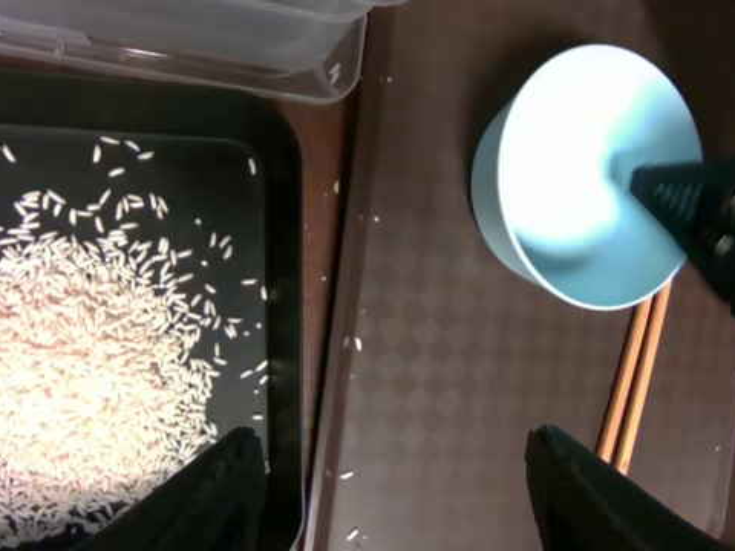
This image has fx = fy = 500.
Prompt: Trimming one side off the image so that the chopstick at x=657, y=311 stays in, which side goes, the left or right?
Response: left

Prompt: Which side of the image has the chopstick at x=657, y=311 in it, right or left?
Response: right

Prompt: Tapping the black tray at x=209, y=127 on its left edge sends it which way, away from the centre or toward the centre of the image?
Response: toward the centre

